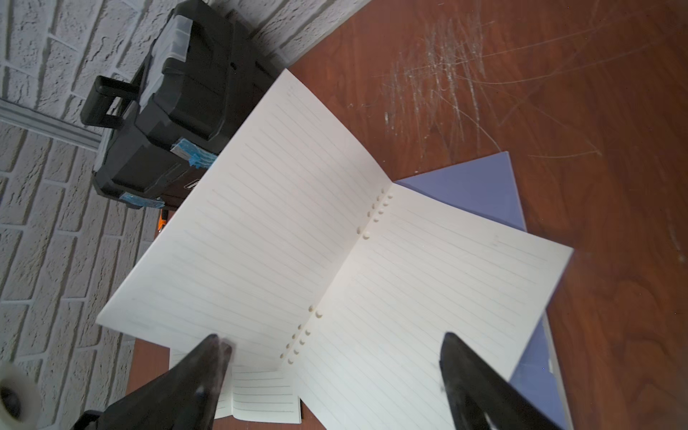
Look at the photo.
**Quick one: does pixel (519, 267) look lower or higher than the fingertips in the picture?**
Pixel (519, 267) is higher in the picture.

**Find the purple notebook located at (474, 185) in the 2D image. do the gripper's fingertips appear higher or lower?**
The gripper's fingertips are lower in the 2D image.

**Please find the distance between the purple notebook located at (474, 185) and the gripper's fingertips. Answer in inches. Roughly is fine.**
The fingertips are 8in from the purple notebook located at (474, 185).

